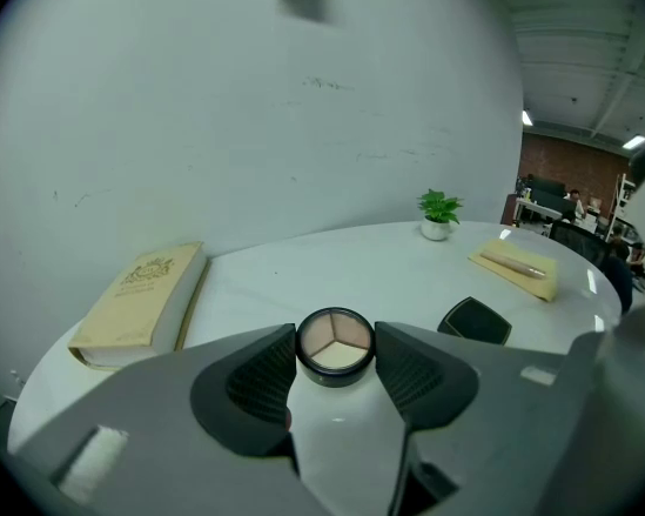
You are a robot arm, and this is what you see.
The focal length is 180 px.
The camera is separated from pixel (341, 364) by 9.8 cm.
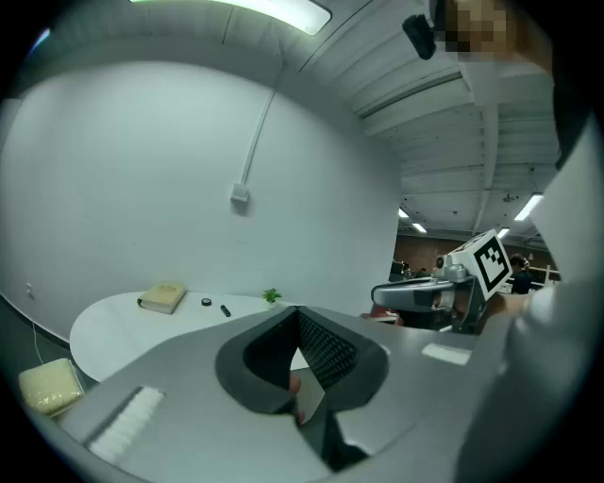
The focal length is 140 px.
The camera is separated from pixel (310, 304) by 106.7 cm.
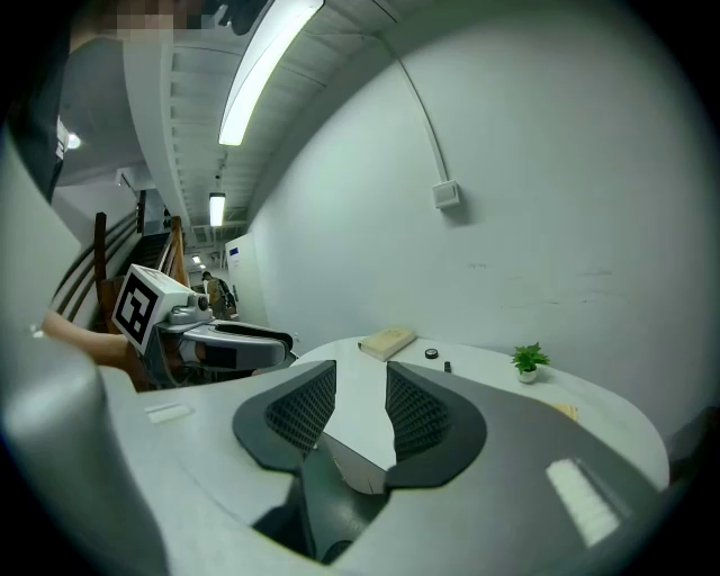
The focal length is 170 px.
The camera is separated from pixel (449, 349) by 60.6 cm.
